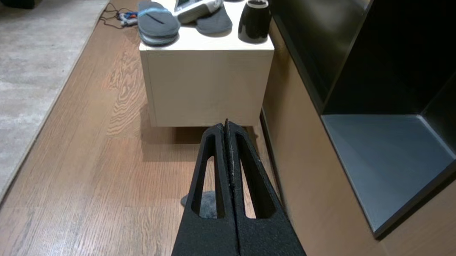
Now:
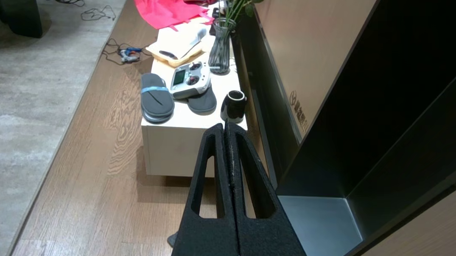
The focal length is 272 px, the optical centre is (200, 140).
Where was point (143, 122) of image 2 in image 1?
[141, 48]
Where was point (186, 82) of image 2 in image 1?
[193, 1]
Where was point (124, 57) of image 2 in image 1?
[123, 20]
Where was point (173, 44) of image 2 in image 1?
out of view
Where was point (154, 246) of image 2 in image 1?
[165, 209]
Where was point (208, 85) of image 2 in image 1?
[220, 2]
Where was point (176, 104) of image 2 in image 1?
[181, 26]
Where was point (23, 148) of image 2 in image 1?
[10, 112]
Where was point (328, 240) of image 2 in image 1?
[408, 165]
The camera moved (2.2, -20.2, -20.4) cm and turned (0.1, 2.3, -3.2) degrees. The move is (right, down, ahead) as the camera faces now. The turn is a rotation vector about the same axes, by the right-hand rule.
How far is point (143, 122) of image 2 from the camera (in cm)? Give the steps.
Same point in image 1: (141, 48)
Lens distortion: small
Corrected for the turn = (141, 48) rotated by (-0.1, -2.3, 3.2) degrees = (135, 44)
Parallax in y = 44 − 122 = -78 px
Pixels from centre = 44 − 140 = -96 px
Depth = (focal length × move down − pixels from centre × move ahead) / parallax = (272 × (-20.2) − (-96) × (-20.4)) / (-78) = (-5494.4 − 1958.4) / (-78) = -7452.8 / (-78) = 95.5 cm
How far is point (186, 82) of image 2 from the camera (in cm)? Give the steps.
Same point in image 1: (193, 1)
Lens distortion: small
Corrected for the turn = (193, 1) rotated by (-0.1, -2.3, 3.2) degrees = (190, 1)
Parallax in y = 1 − 82 = -81 px
Pixels from centre = 1 − 140 = -139 px
Depth = (focal length × move down − pixels from centre × move ahead) / parallax = (272 × (-20.2) − (-139) × (-20.4)) / (-81) = (-5494.4 − 2835.6) / (-81) = -8330 / (-81) = 102.8 cm
